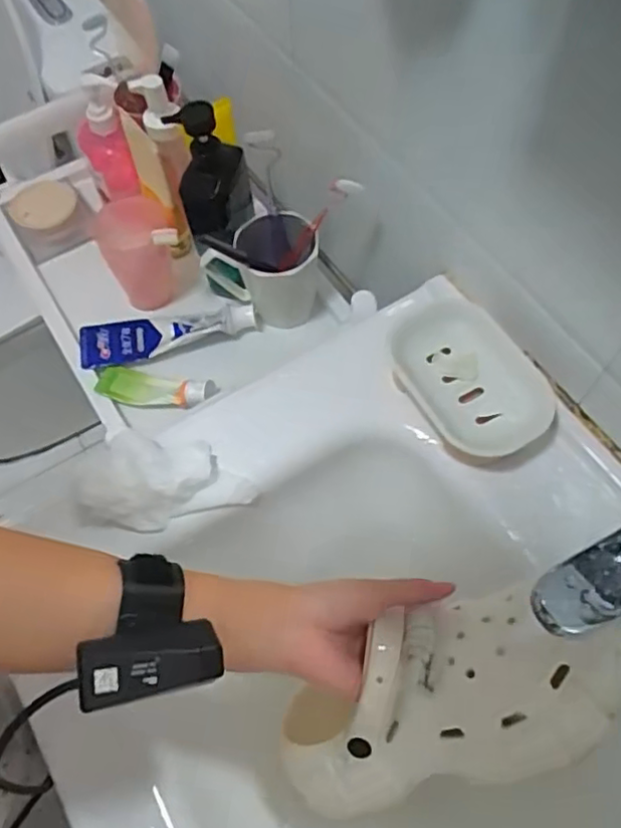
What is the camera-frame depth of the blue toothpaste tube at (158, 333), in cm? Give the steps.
Opposite edges: (79, 349), (259, 321)
Real span parallel to the image plane ≈ 19.9 cm
Apparent span = √((259 - 79)² + (349 - 321)²) = 182 px
Focal length ≈ 640 px
Depth = focal length · real span / apparent span = 640 · 19.9 / 182 = 70.0 cm
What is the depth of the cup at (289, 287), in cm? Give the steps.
Opposite edges: (282, 211), (282, 329)
Real span parallel to the image plane ≈ 12.5 cm
Apparent span = 329 - 211 = 118 px
Depth = focal length · real span / apparent span = 640 · 12.5 / 118 = 67.8 cm
